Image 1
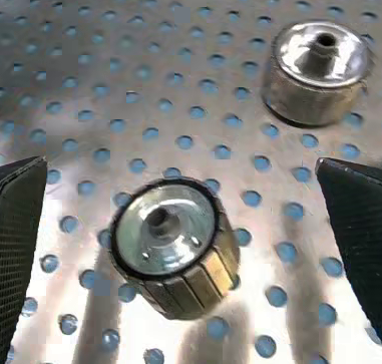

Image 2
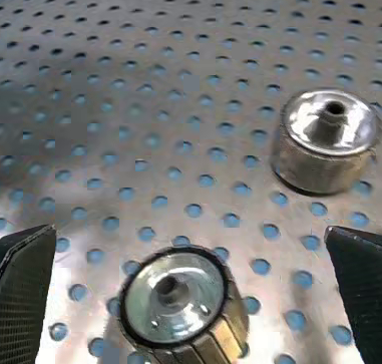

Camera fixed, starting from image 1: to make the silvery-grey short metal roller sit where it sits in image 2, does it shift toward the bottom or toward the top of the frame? toward the bottom
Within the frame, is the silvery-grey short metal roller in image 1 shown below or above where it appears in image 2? above
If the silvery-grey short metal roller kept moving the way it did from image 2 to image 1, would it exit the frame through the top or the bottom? the top
